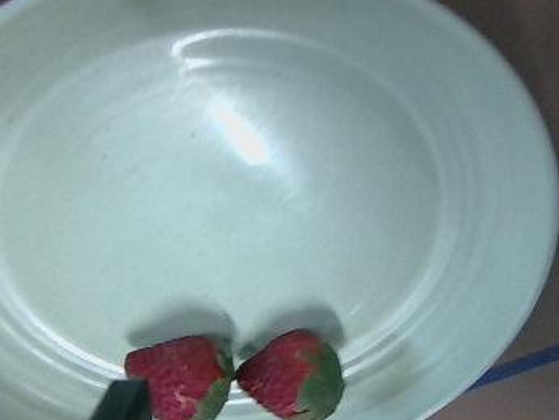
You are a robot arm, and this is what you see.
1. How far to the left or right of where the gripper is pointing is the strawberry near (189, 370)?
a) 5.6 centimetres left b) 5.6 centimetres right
a
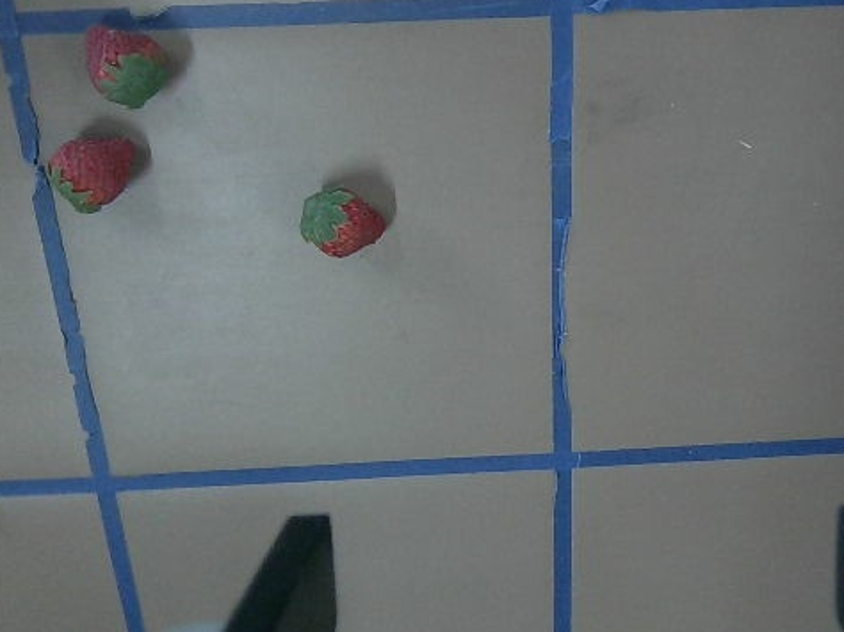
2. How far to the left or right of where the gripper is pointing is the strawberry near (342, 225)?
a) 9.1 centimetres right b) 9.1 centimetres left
b
